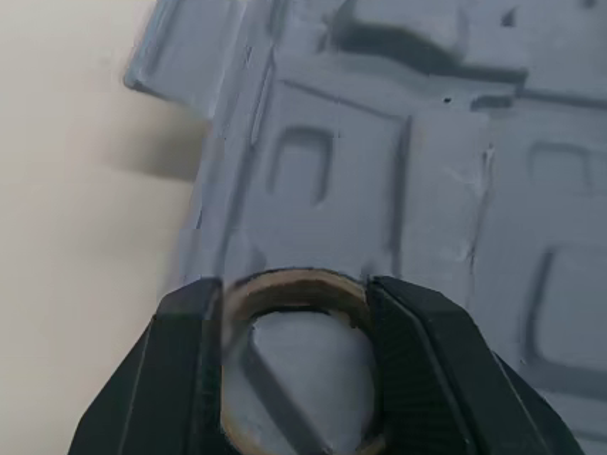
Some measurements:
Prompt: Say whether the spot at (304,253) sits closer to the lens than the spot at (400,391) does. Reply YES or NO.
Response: NO

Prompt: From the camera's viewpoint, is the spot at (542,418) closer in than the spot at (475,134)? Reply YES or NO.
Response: YES

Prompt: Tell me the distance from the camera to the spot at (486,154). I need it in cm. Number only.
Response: 13.1

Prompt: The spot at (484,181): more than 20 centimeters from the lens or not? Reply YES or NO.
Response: NO

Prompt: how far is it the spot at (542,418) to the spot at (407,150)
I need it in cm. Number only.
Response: 7.9

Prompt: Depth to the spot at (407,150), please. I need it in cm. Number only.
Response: 13.2

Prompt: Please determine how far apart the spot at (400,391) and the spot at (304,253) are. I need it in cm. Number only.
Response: 4.3

